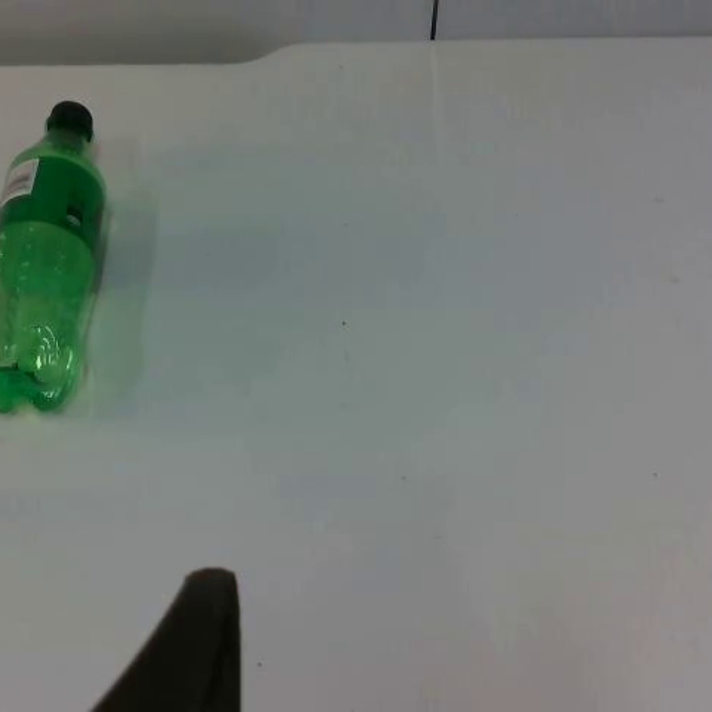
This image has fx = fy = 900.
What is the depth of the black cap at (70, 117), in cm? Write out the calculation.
Real size ≈ 2.8 cm
Endpoints: (50, 112), (92, 124)
Size in the image = √((92 − 50)² + (124 − 112)²) = 44 px
Distance from the camera = focal length × real size / size in the image = 900 × 2.8 / 44 = 57.3 cm
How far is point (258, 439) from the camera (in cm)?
47.8
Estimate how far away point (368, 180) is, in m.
0.612
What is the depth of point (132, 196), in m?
0.611
